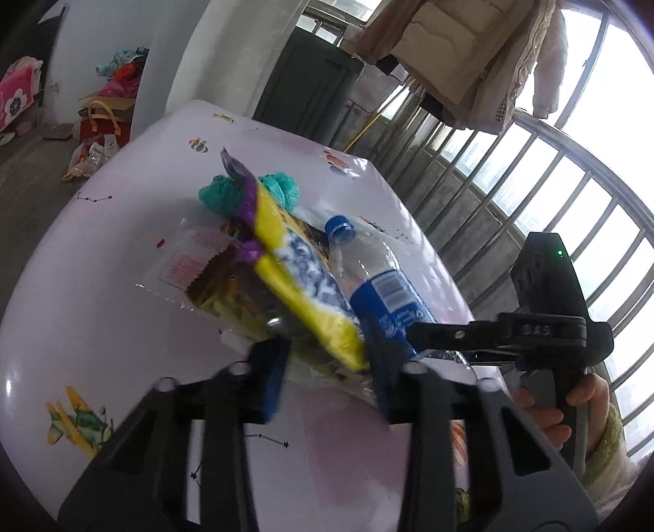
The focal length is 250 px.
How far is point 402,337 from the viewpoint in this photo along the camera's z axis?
16.4 centimetres

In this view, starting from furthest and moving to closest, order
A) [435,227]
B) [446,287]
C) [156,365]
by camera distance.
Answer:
[435,227]
[446,287]
[156,365]

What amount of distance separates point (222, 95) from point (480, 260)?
3.941ft

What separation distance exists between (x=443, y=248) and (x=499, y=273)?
13.09 inches

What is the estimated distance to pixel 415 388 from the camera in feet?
0.227

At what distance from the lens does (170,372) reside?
0.131m

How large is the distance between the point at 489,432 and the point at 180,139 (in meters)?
0.480

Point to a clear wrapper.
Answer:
(192, 262)

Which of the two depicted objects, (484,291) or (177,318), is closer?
(177,318)

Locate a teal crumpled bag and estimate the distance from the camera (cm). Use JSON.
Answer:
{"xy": [229, 192], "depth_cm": 23.0}

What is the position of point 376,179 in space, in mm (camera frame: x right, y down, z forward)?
(130, -225, 638)

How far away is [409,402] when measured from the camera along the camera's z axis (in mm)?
66

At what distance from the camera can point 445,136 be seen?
1.217m

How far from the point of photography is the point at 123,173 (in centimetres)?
21.8

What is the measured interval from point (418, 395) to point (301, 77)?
103.5cm

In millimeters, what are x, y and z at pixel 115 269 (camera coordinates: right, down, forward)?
(-173, 5, 151)

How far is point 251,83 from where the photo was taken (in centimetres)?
67.7

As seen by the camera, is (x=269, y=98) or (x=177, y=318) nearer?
(x=177, y=318)

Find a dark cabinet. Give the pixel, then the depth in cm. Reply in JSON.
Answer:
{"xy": [311, 82], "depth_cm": 78.9}

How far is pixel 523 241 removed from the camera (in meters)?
0.775
